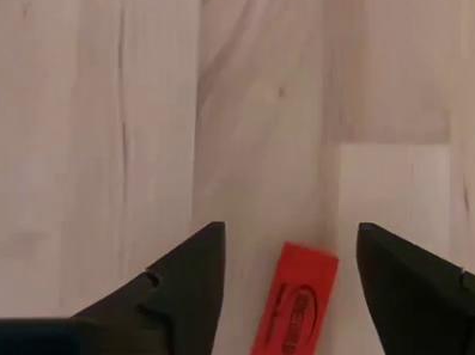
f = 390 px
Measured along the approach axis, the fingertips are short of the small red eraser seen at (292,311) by 0.8 centimetres.
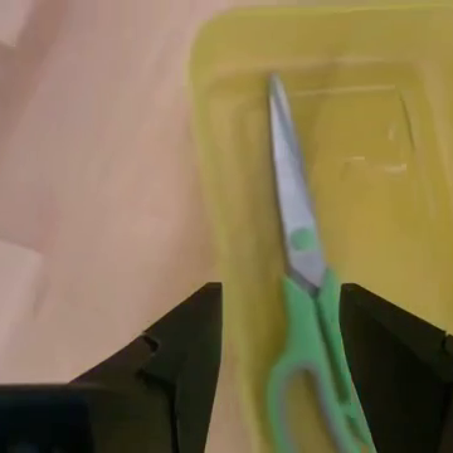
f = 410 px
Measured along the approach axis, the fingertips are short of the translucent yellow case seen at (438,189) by 10.3 centimetres.
